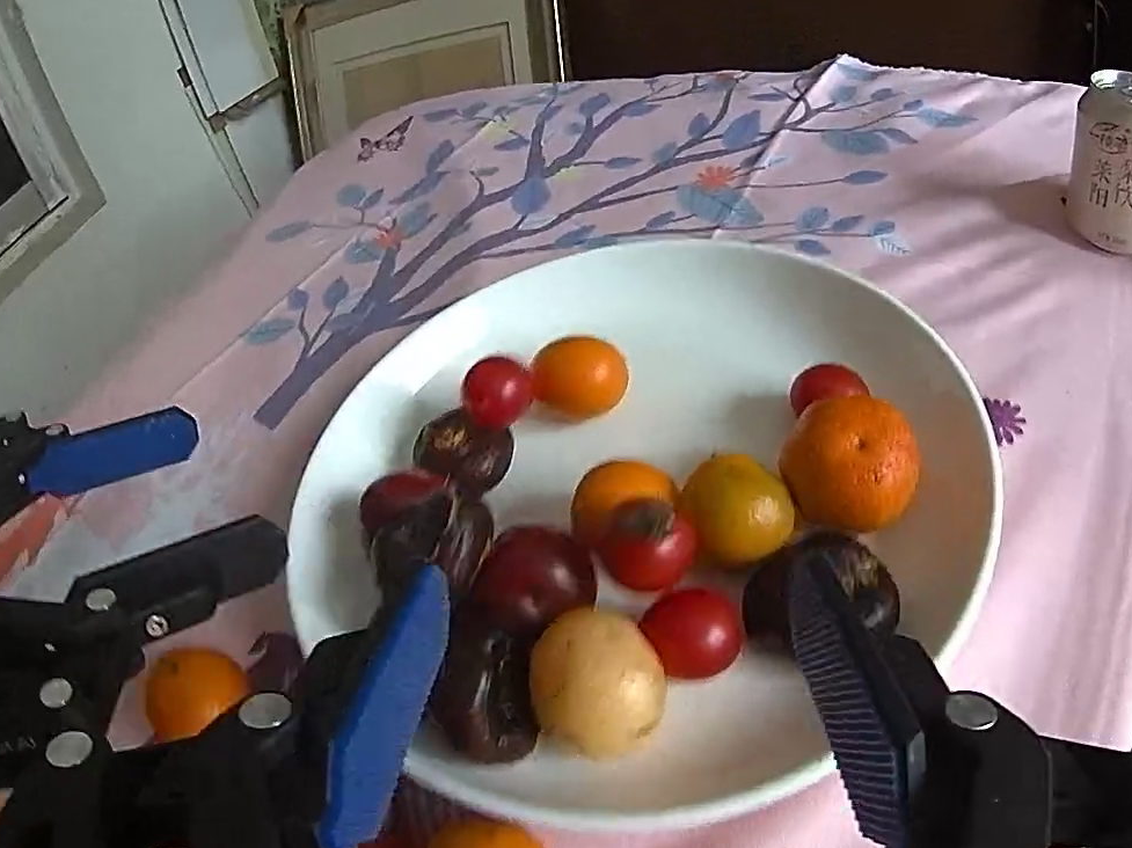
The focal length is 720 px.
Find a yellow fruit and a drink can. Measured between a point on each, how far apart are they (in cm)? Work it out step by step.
Yellow fruit: pixel (736, 503), depth ≈ 21.5 cm
Drink can: pixel (1129, 126), depth ≈ 27.2 cm
Difference across the image ≈ 27.4 cm
Depth difference = 27.2 − 21.5 = 5.7 cm
Distance = √(difference across the image² + depth difference²) = √(27.4² + 5.7²) = 28.0 cm
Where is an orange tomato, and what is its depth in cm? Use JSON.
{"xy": [189, 686], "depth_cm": 20.5}
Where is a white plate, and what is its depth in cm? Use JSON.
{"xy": [710, 326], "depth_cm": 31.7}
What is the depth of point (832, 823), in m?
0.171
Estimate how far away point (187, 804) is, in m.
0.062
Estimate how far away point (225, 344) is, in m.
0.420
